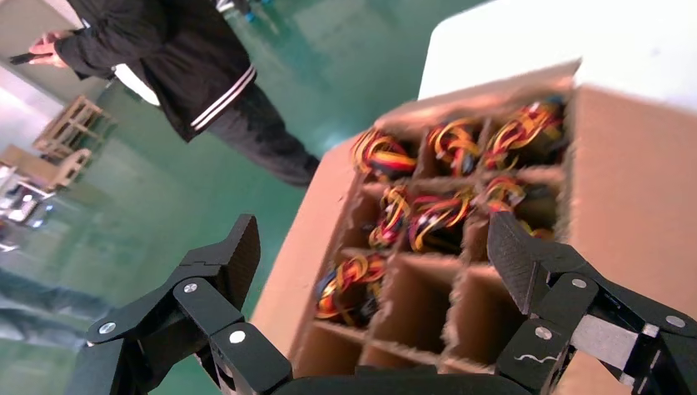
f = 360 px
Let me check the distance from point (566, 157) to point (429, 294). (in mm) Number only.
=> 220
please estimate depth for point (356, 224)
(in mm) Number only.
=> 477
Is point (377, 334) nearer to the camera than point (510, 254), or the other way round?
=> point (510, 254)
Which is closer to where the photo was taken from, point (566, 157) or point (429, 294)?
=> point (566, 157)
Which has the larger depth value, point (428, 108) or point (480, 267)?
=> point (428, 108)
